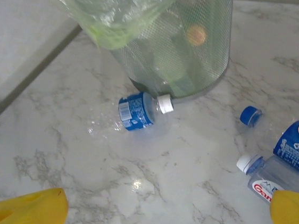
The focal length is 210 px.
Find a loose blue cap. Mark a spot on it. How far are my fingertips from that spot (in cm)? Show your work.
Where the fingertips would meet: at (168, 200), depth ≈ 9.3 cm
Loose blue cap: at (251, 114), depth ≈ 31.7 cm
Forward = object depth − fingertip depth = 31.7 − 9.3 = 22.4 cm
Right of the fingertips ≈ 12.7 cm
Down from the fingertips ≈ -4.4 cm
Distance = √(forward² + right² + down²) = √(22.4² + 12.7² + (-4.4)²) = 26.1 cm
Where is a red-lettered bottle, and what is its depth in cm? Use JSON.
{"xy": [261, 190], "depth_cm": 25.1}
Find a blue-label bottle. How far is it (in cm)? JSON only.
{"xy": [137, 111], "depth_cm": 34.8}
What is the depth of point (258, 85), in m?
0.378
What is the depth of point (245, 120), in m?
0.324
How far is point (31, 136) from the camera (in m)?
0.469
